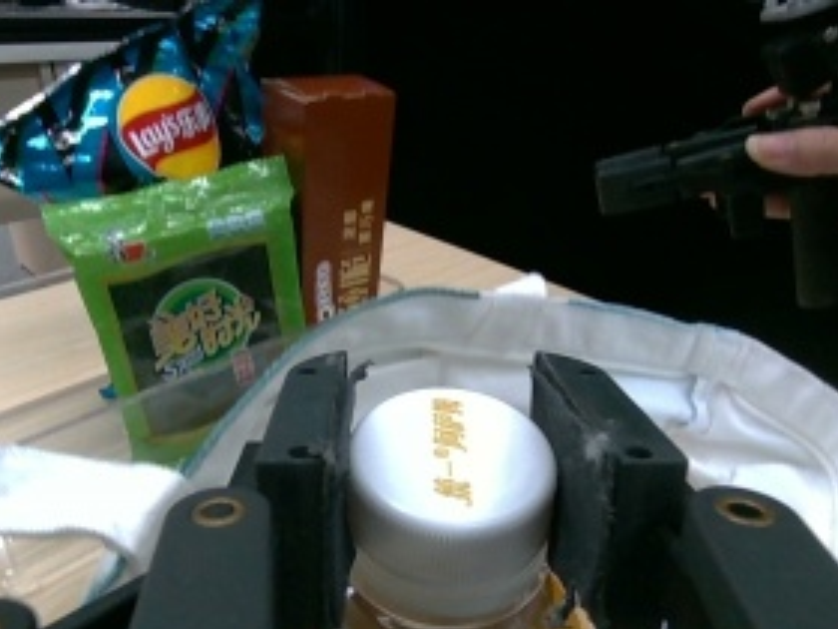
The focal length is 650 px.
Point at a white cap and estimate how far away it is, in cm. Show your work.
Location: (453, 462)
Endpoints: (352, 501), (549, 509)
Apparent size = sqrt((549 - 352)**2 + (509 - 501)**2) = 197 px
True size ~ 2.6 cm
Distance = focal length * true size / apparent size = 650 * 2.6 / 197 = 8.6 cm
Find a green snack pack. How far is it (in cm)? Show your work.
Location: (181, 247)
Endpoints: (96, 337), (298, 293)
Apparent size = sqrt((298 - 96)**2 + (337 - 293)**2) = 207 px
True size ~ 10.3 cm
Distance = focal length * true size / apparent size = 650 * 10.3 / 207 = 32.3 cm
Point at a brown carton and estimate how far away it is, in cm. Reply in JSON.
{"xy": [324, 112], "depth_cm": 31.1}
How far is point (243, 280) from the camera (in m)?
0.333
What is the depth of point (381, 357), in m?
0.260
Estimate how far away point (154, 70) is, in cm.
33.0
